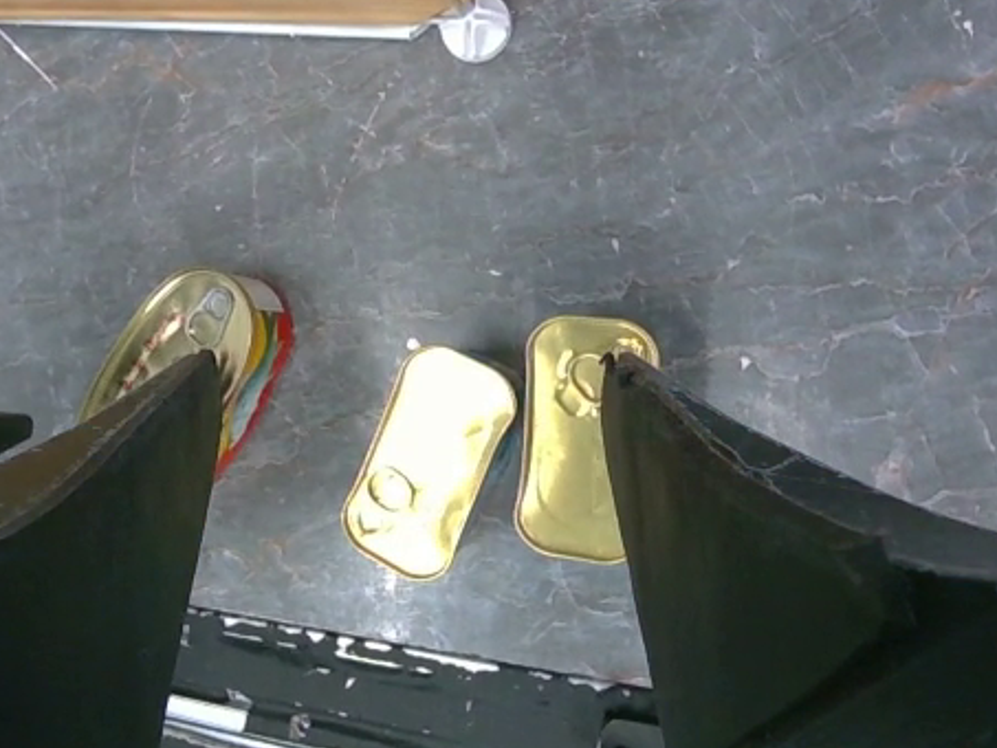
1. How far away along the pointing direction is the tall can at (201,311) from the gripper fingertips? Report lengths in cm.
18.0 cm
2. In this wrist-cam shot, is the tall can at (201,311) right of the fingers? Answer yes or no.
No
